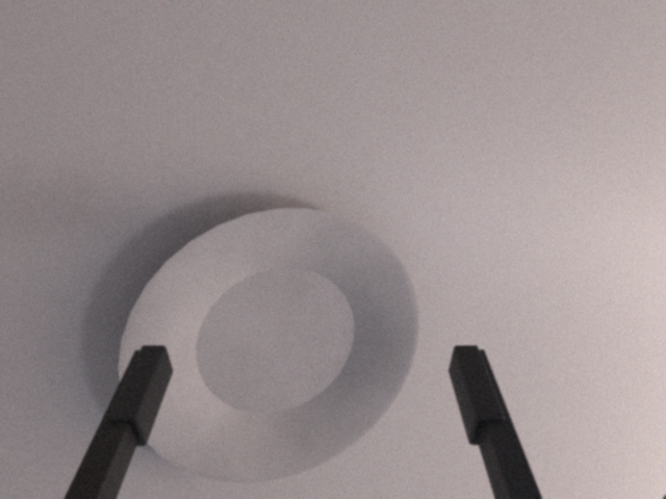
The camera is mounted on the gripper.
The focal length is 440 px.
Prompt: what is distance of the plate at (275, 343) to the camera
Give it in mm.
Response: Roughly 232 mm.

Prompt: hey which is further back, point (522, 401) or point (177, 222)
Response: Point (522, 401).

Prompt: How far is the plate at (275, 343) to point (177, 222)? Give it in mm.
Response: Roughly 81 mm.

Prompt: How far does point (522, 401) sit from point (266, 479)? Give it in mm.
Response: Roughly 196 mm.

